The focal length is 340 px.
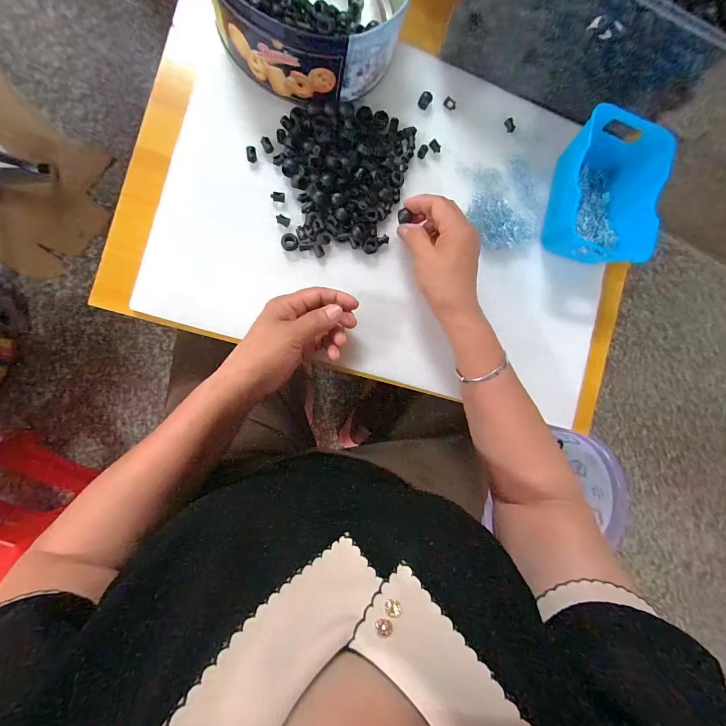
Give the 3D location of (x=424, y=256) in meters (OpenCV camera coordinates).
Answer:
(0.061, -0.105, 0.337)

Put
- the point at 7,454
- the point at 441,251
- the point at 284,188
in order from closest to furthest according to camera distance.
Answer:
the point at 441,251 → the point at 284,188 → the point at 7,454

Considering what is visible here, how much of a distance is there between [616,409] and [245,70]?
1192 millimetres

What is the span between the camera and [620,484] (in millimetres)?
669

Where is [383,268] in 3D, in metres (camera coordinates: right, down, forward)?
(0.023, -0.108, 0.388)

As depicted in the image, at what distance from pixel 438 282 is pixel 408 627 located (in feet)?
0.898

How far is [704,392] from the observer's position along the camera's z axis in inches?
41.70

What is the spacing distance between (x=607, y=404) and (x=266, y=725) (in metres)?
1.172

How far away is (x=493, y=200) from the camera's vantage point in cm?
40.1

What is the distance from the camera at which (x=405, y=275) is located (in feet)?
1.275

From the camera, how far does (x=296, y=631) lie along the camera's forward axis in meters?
0.176

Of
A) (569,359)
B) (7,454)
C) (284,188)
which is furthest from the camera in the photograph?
(7,454)

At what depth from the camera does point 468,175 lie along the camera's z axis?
0.401 metres

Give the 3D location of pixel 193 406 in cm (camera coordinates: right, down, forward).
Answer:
(-15.1, 3.9, 30.4)

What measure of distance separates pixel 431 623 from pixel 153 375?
2.829ft

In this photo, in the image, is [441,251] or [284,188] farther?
[284,188]

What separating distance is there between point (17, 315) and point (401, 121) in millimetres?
928

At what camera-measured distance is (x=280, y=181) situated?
1.189 feet

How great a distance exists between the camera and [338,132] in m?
0.350

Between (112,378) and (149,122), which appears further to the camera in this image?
(112,378)

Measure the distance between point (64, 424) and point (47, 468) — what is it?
109mm

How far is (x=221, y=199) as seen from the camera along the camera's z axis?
0.353 m
